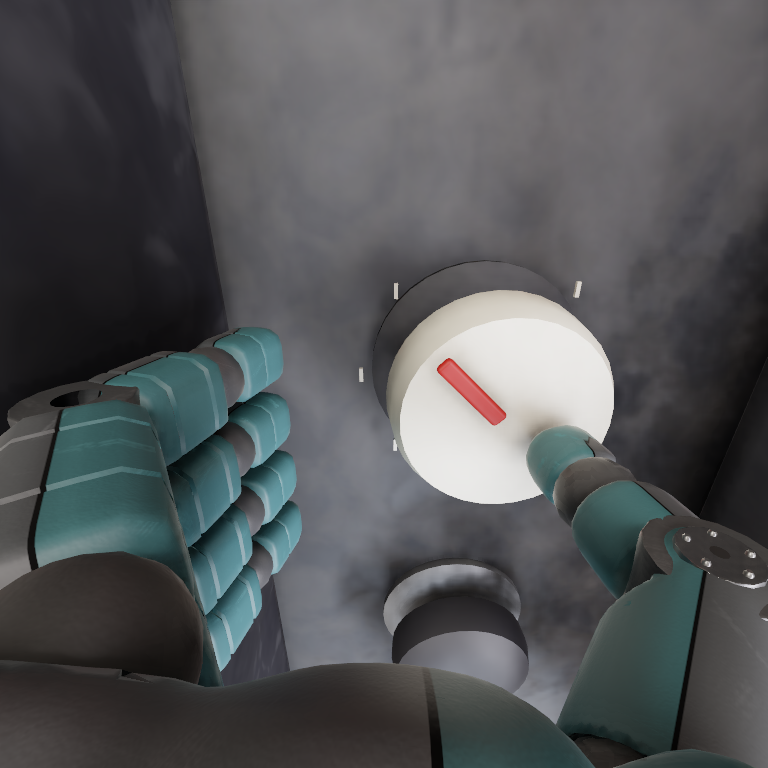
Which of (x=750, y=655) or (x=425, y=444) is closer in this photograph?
(x=750, y=655)

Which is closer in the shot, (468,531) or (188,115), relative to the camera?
(188,115)

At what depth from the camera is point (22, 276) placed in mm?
92

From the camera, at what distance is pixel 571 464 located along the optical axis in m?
0.143

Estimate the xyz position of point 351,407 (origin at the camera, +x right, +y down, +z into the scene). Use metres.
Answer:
(-0.021, 0.015, 0.254)

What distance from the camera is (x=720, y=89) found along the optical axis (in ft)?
0.604

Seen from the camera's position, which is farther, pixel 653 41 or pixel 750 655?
pixel 653 41

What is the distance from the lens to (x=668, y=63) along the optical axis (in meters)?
0.180

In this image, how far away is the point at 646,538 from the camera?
102mm

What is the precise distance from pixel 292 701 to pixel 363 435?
233mm

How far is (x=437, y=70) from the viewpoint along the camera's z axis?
0.592 ft

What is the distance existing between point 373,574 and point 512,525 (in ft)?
0.386

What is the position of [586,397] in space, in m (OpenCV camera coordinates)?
(0.088, 0.006, 0.170)

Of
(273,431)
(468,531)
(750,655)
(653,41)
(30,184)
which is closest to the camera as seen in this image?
(750,655)

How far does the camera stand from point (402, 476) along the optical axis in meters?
0.277

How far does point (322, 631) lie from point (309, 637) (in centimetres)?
1.5

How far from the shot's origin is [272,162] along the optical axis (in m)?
0.196

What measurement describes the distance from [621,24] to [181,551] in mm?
257

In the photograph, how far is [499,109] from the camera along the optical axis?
0.613 ft

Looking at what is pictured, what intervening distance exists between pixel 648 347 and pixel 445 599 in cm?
21.8

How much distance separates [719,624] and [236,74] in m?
0.255

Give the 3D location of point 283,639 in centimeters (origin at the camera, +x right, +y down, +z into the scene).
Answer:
(-8.5, 21.7, 33.4)

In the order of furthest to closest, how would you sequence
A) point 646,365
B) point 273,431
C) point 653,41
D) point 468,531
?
point 468,531
point 646,365
point 653,41
point 273,431
